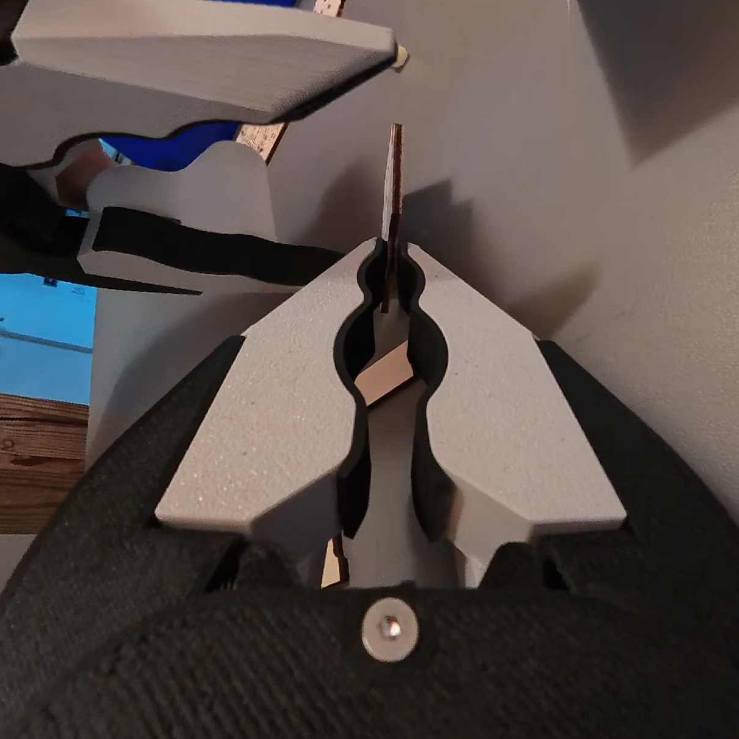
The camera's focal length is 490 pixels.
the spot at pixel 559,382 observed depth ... 85mm
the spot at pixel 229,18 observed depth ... 78mm
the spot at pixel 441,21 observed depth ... 196mm
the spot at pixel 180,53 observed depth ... 79mm
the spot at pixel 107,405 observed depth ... 501mm
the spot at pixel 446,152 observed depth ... 176mm
